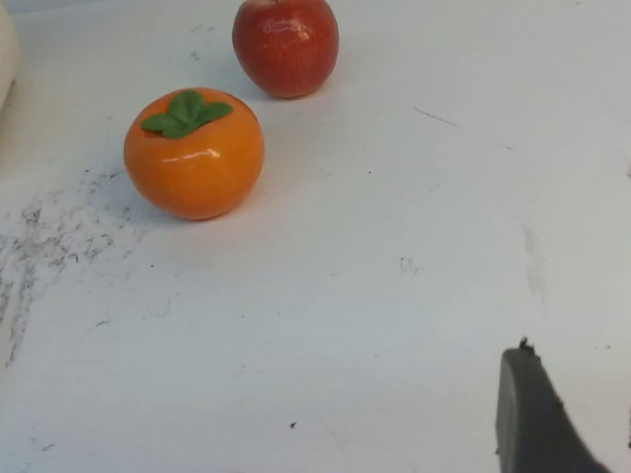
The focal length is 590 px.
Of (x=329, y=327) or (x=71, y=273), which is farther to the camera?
(x=71, y=273)

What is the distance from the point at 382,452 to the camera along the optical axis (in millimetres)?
240

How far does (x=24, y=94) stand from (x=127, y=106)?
122mm

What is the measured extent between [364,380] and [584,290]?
117mm

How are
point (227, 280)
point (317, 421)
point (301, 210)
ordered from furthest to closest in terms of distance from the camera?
point (301, 210), point (227, 280), point (317, 421)

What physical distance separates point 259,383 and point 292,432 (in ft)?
0.10

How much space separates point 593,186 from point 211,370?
9.39 inches

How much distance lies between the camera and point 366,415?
0.835 feet

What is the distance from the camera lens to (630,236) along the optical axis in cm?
30.7

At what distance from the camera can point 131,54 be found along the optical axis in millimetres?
605

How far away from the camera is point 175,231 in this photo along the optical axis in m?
0.38

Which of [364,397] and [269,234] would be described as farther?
[269,234]

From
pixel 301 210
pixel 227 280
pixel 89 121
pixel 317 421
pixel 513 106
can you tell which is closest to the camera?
pixel 317 421

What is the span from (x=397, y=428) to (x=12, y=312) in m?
0.23

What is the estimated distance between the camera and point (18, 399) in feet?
0.97

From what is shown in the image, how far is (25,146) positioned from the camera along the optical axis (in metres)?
0.49

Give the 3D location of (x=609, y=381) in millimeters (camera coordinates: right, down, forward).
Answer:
(124, 61, 245)

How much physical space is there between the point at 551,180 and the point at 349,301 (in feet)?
0.49

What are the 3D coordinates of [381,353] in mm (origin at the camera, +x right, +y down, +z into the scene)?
(31, 55, 278)

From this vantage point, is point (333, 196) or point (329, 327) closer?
point (329, 327)

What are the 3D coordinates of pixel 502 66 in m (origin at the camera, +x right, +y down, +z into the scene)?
(0.149, -0.136, 0.470)

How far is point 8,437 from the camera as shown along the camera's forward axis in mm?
280

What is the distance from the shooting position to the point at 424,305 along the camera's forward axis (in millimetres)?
295
